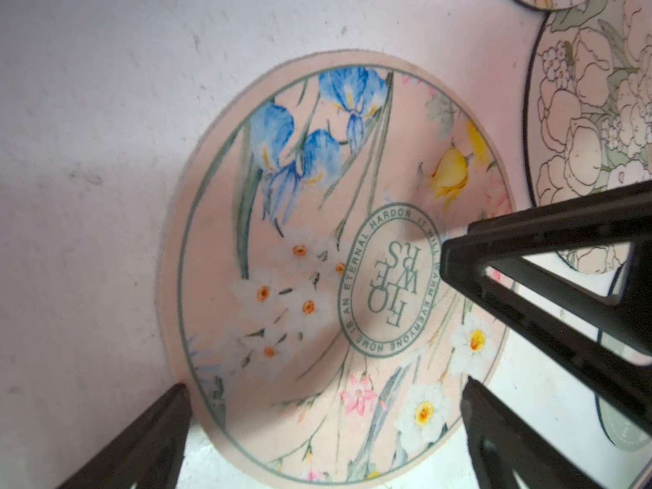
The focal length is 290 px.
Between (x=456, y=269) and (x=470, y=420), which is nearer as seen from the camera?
(x=470, y=420)

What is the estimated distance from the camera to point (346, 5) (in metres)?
0.111

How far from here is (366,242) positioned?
12.3 centimetres

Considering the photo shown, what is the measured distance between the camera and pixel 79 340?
8.5 cm

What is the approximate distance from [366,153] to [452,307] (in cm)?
8.6

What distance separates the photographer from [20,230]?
0.077 meters

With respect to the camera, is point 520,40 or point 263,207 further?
point 520,40

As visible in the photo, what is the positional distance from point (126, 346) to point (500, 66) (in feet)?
0.672

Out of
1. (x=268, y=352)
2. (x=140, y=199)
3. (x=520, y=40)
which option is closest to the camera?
(x=140, y=199)

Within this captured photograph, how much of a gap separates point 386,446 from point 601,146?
0.744ft

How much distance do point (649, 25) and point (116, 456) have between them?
0.377 meters

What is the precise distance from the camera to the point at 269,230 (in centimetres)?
10.5

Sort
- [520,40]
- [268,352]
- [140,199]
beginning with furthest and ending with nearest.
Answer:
[520,40], [268,352], [140,199]

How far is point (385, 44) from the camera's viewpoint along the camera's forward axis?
0.393 feet

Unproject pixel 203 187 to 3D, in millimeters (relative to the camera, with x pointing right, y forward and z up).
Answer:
(-41, 95, 18)

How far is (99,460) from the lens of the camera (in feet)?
0.211

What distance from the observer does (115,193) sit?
3.36 inches

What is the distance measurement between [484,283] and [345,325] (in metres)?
0.057

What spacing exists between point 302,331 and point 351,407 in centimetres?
4.2

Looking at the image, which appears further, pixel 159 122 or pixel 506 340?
pixel 506 340

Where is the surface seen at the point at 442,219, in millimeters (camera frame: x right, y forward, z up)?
(57, 140, 11)

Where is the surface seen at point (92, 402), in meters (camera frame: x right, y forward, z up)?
(-0.072, 0.088, -0.045)

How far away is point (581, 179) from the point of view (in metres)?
0.187
